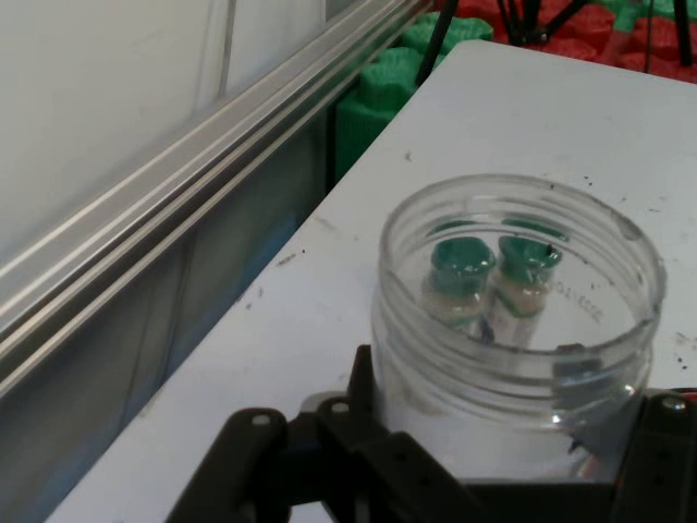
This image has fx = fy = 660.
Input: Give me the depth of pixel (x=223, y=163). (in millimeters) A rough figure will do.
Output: 637 millimetres
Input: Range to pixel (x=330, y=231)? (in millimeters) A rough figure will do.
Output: 522 millimetres
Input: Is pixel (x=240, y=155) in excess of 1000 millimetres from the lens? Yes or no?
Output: no
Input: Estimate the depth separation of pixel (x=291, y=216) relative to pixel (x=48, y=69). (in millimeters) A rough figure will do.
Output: 494 millimetres
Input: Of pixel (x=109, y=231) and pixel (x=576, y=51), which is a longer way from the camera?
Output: pixel (x=576, y=51)
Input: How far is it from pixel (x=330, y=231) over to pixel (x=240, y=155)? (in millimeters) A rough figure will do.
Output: 181 millimetres
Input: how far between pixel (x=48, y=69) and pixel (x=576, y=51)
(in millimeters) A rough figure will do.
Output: 708 millimetres
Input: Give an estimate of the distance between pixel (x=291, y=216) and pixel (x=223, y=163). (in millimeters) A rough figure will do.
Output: 379 millimetres
